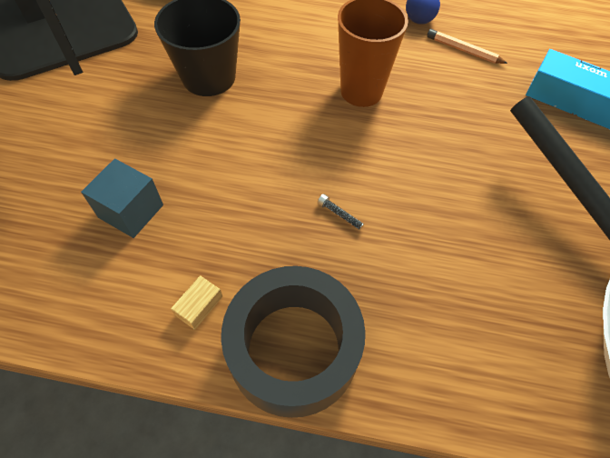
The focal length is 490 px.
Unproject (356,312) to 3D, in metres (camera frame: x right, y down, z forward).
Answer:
(0.040, 0.065, 0.385)

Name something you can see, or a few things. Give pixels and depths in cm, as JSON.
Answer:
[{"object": "cup", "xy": [201, 31], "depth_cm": 56.4}, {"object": "cube", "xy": [123, 197], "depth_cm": 44.0}, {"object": "block", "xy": [197, 302], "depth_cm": 41.9}]

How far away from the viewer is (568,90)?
539mm

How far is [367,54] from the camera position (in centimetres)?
48.5

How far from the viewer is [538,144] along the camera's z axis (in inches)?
18.30

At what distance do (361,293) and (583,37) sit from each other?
472 millimetres

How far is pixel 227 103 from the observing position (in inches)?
22.02

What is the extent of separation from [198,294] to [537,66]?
1.608 ft

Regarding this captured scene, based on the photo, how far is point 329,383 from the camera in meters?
0.357

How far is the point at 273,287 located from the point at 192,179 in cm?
17.3

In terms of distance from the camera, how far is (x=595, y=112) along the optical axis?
0.542m

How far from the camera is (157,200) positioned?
1.560 ft

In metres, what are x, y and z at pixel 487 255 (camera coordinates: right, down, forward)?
(0.174, 0.026, 0.466)

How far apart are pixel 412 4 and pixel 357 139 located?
209 mm

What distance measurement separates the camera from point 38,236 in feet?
1.540
